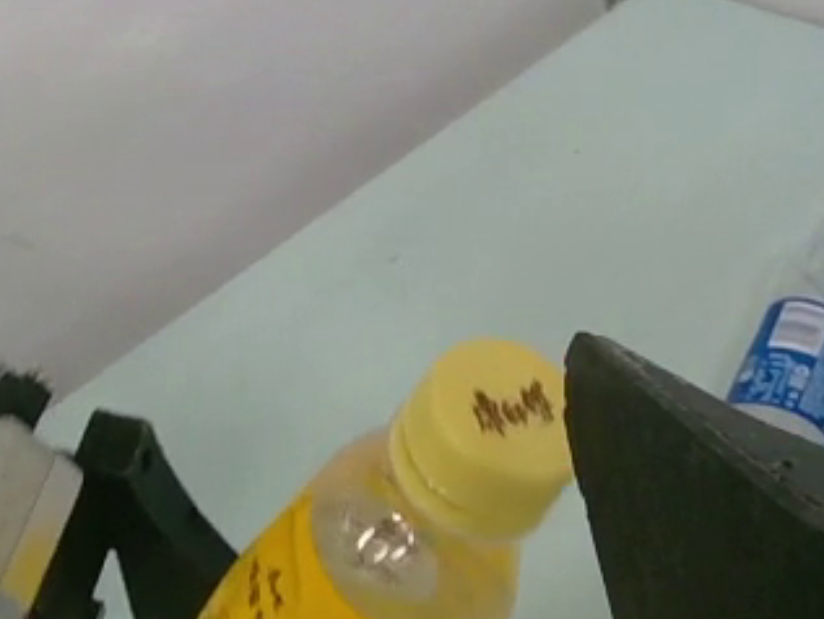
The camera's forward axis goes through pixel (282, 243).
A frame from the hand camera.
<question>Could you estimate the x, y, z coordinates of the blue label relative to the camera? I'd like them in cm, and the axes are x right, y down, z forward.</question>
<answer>[27.5, 6.1, 52.6]</answer>
